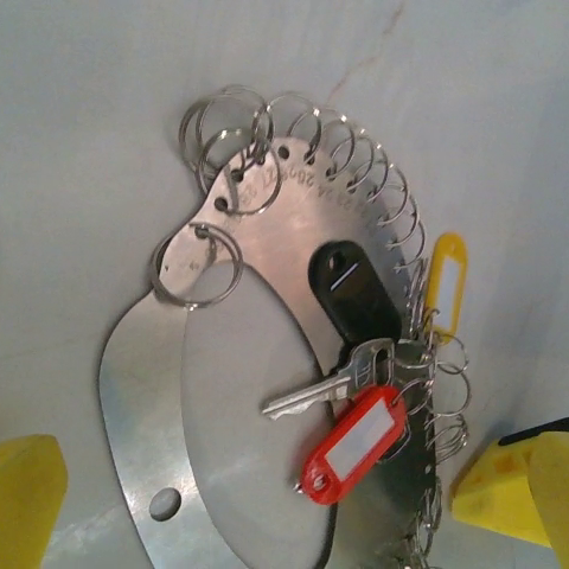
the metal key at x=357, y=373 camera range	0.163 m.
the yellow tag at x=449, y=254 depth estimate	0.201 m.
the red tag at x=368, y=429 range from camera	0.164 m.
